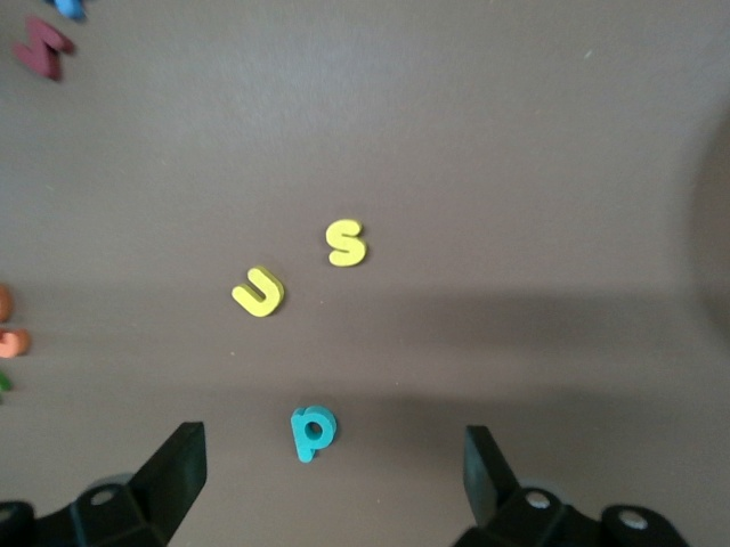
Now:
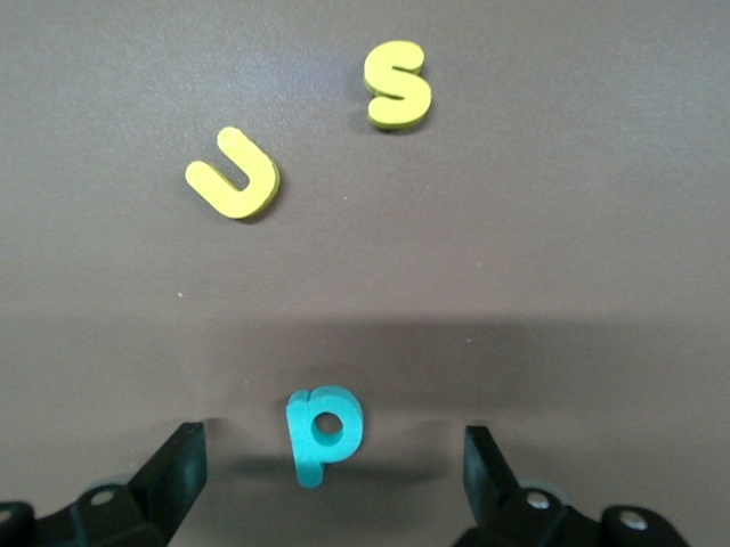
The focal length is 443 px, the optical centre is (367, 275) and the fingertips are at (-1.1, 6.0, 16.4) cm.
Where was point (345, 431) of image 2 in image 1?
[323, 432]
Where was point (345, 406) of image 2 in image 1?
[323, 419]
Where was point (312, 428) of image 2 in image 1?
[305, 430]
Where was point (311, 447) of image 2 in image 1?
[305, 441]
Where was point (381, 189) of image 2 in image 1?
[342, 298]
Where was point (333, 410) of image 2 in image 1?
[316, 421]
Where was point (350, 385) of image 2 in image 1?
[328, 406]
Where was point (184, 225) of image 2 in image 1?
[231, 318]
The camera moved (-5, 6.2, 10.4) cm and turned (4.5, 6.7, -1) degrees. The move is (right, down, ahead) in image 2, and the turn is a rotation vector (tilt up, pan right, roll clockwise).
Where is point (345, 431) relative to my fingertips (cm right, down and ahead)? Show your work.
Same point in image 1: (323, 432)
Lens distortion: small
Corrected for the turn = (323, 432) rotated by (-4.5, -6.7, 1) degrees = (264, 475)
Disparity in x = 264 - 345 = -81 px
Pixels from centre = 264 - 367 = -103 px
Depth = (focal length * move right - pixels from centre * move ahead) / disparity = (443 * (-5) - (-103) * 10.4) / (-81) = (-2215 - (-1071.2)) / (-81) = -1143.8 / (-81) = 14.1 cm
Right of the camera = (x - centre x) * depth / focal length = (345 - 367) * 14.1 / 443 = -0.7 cm
Down from the camera = (y - centre y) * depth / focal length = (431 - 275) * 14.1 / 443 = 5.0 cm
Offset = (right, down, depth) - fingertips = (-0.7, 5.0, 14.1) - (-1.1, 6.0, 16.4) = (0.4, -1.0, -2.3) cm
Would closing now pinch that exact spot? maybe
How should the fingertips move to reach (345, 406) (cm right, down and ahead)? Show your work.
Same point in image 1: (323, 419)
Lens distortion: small
Corrected for the turn = (323, 419) rotated by (-4.5, -6.7, 1) degrees = (265, 461)
Disparity in x = 265 - 345 = -80 px
Pixels from centre = 265 - 367 = -102 px
Depth = (focal length * move right - pixels from centre * move ahead) / disparity = (443 * (-5) - (-102) * 10.4) / (-80) = (-2215 - (-1060.8)) / (-80) = -1154.2 / (-80) = 14.4 cm
Right of the camera = (x - centre x) * depth / focal length = (345 - 367) * 14.4 / 443 = -0.7 cm
Down from the camera = (y - centre y) * depth / focal length = (406 - 275) * 14.4 / 443 = 4.3 cm
Offset = (right, down, depth) - fingertips = (-0.7, 4.3, 14.4) - (-1.1, 6.0, 16.4) = (0.4, -1.7, -2.0) cm
Would closing now pinch that exact spot? no
